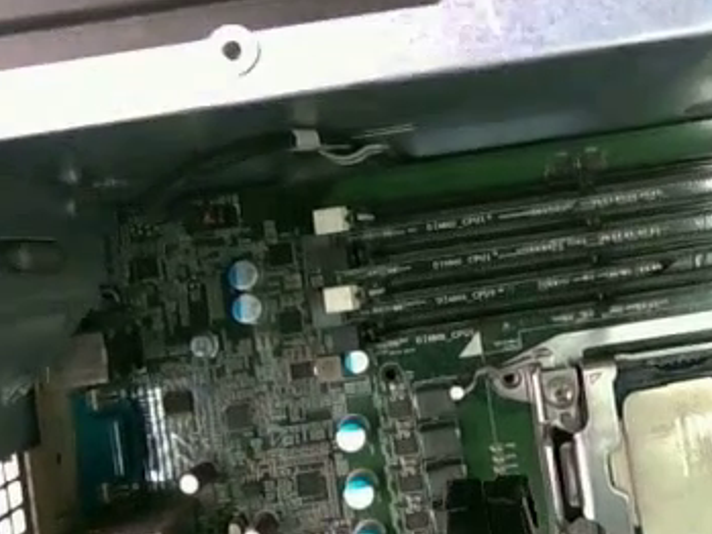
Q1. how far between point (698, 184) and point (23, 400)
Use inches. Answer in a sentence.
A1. distance from point (698, 184) to point (23, 400) is roughly 7.2 in

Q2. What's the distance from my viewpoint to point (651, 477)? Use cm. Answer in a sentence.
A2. Point (651, 477) is at a depth of 21.4 cm.

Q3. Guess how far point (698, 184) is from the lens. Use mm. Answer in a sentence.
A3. Relative to the camera, point (698, 184) sits at a depth of 217 mm.

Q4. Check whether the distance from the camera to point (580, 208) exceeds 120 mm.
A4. Yes.

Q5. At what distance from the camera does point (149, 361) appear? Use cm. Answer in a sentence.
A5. The depth of point (149, 361) is 23.4 cm.

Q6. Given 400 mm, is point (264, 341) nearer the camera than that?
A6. Yes.

